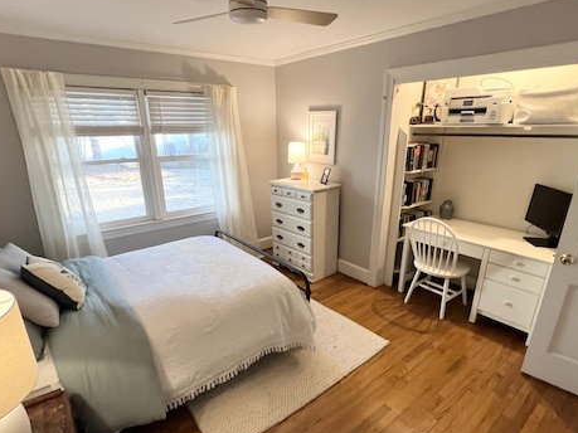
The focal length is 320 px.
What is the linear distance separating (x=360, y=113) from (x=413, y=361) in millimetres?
2176

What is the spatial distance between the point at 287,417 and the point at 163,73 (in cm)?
321

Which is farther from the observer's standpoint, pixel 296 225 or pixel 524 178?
pixel 296 225

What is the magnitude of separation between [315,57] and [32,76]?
8.06ft

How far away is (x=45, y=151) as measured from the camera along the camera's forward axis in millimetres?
2689

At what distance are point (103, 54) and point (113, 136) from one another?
68 cm

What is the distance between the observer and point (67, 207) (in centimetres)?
282

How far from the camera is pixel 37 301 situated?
1508mm

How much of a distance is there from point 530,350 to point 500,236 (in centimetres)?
96

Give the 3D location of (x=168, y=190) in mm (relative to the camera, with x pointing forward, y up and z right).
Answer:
(3521, 257, -1317)

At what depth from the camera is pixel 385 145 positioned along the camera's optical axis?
2.87 metres

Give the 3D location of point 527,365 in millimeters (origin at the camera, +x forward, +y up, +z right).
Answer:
(2011, -999, 1581)

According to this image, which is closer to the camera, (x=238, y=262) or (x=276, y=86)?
(x=238, y=262)

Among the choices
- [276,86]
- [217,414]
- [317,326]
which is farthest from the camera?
[276,86]

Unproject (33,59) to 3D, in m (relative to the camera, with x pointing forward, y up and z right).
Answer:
(2.65, 1.21, -2.01)

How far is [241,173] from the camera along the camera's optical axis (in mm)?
3767

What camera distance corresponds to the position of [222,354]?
5.69 ft

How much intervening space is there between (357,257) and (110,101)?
281 cm

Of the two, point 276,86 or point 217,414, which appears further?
point 276,86

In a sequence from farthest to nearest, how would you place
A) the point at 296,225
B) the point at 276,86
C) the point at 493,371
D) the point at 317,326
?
the point at 276,86 > the point at 296,225 > the point at 317,326 > the point at 493,371

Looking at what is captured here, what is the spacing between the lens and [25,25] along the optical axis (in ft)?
8.24

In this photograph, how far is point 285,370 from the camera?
2.05 m

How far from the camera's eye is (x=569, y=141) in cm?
243
